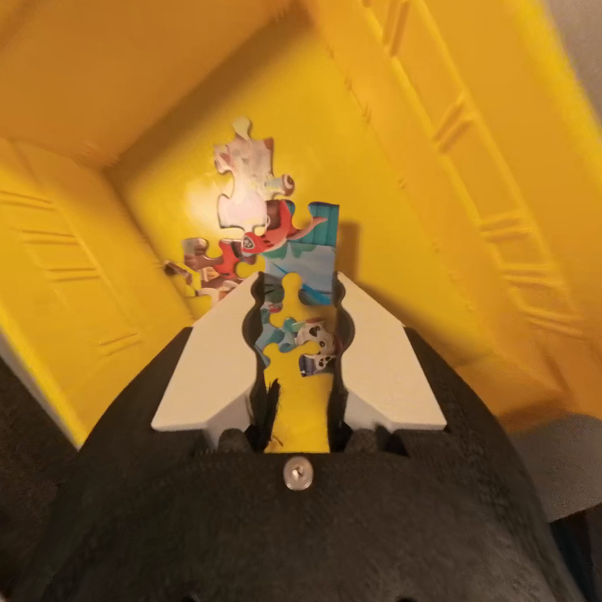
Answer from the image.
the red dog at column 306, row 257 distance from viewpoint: 0.148 meters
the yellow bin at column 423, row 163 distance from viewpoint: 0.131 meters
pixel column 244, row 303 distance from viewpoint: 0.106 meters
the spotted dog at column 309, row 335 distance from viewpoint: 0.189 meters
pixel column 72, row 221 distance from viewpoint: 0.156 meters
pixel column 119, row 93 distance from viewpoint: 0.154 meters
